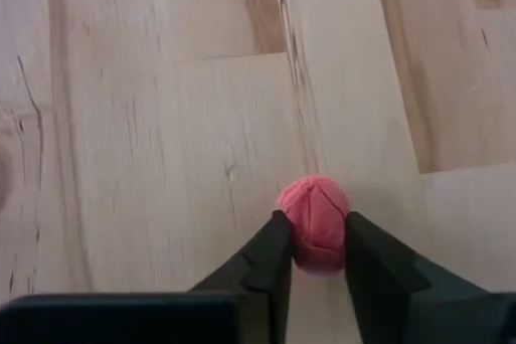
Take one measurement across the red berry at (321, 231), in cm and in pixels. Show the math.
Actual span ≈ 3.1 cm
Endpoints: (304, 177), (334, 271)
Apparent span = √((334 − 304)² + (271 − 177)²) = 99 px
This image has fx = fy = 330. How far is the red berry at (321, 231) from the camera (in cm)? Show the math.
Depth = focal length × actual span ÷ apparent span = 330 × 3.1 ÷ 99 = 10.3 cm
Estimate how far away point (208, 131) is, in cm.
12.1
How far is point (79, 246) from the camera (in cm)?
10.8
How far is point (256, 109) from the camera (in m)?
0.125
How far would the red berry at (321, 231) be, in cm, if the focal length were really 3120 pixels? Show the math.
Depth = focal length × actual span ÷ apparent span = 3120 × 3.1 ÷ 99 = 97.7 cm
